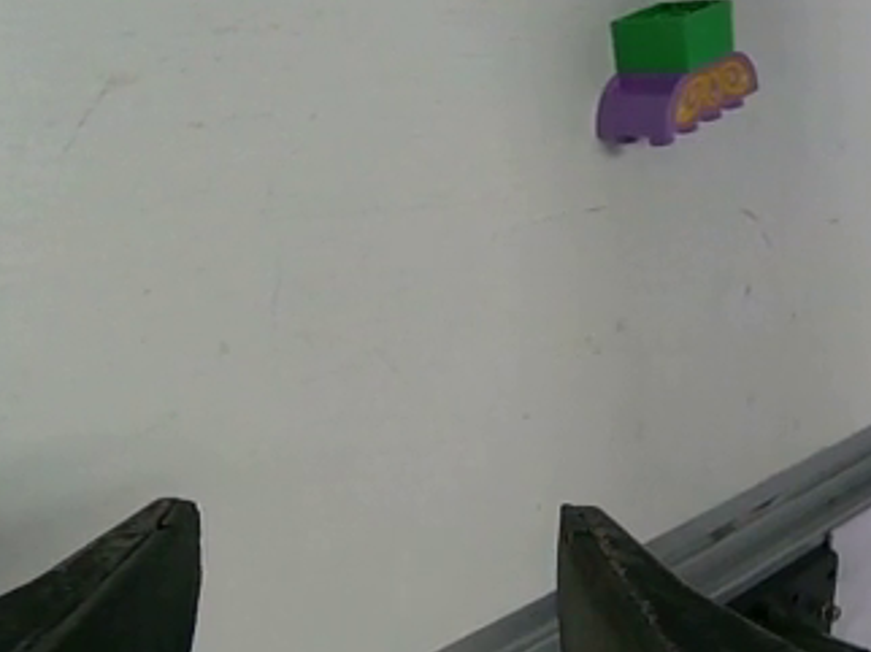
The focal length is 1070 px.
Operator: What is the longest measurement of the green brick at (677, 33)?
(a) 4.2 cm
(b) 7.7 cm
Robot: a
